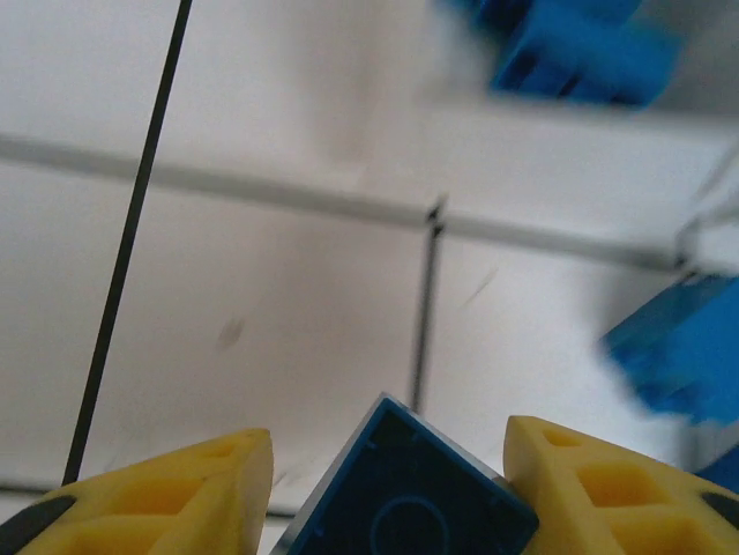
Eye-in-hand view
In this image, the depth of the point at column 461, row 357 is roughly 15.4 cm.
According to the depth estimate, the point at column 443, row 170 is 16.5 cm from the camera.
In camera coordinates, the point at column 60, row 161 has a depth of 14.8 cm.
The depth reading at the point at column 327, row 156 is 16.0 cm.
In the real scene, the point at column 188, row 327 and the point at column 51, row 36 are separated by 11.1 cm, point to point.
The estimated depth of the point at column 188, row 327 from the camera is 14.4 cm.
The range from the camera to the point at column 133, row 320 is 14.2 cm.
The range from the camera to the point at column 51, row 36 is 15.5 cm.
